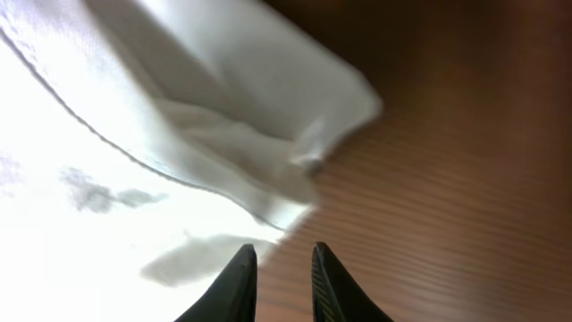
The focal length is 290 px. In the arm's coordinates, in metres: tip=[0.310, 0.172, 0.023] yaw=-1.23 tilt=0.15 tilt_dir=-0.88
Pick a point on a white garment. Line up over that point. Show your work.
White garment: pixel (215, 101)
Where the gripper would land: (271, 208)
Error right in the image ≈ -0.020 m
Error up in the image ≈ 0.048 m
Image right, in the arm's axes = (cos(yaw), sin(yaw)) = (cos(-1.23), sin(-1.23)) = (0.334, -0.942)
Image up, in the arm's axes = (-sin(yaw), cos(yaw)) = (0.942, 0.334)
Move = error right × image right + error up × image up = -0.020 × (0.334, -0.942) + 0.048 × (0.942, 0.334) = (0.039, 0.035) m
New position = tip + move = (0.310, 0.172) + (0.039, 0.035) = (0.349, 0.207) m
Distance to move = √(0.039² + 0.035²) = 0.052 m
Lined up before moving (within 0.02 m)? 0.052 ≥ 0.02, so no
